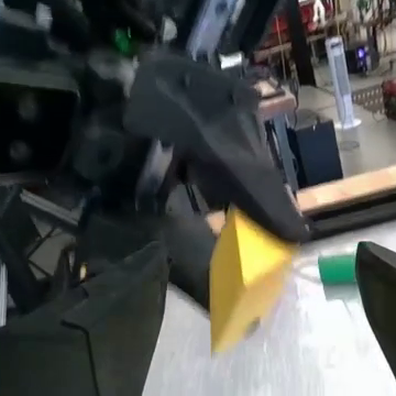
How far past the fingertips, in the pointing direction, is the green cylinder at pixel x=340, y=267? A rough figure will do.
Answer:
around 0.26 m
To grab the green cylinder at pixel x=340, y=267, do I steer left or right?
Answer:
right
